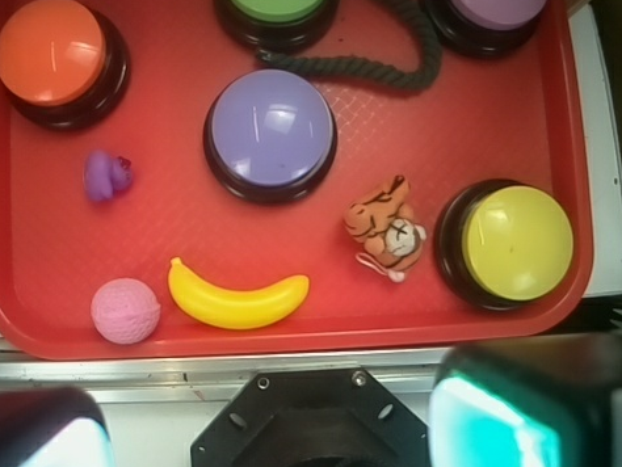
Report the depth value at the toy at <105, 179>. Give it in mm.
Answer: 259 mm
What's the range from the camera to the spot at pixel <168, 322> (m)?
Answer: 0.271 m
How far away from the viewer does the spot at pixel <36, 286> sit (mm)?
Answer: 268 mm
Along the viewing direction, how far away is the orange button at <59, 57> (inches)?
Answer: 10.0 in
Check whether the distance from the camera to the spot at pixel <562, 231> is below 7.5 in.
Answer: no
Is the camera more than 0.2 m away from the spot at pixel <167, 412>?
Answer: yes
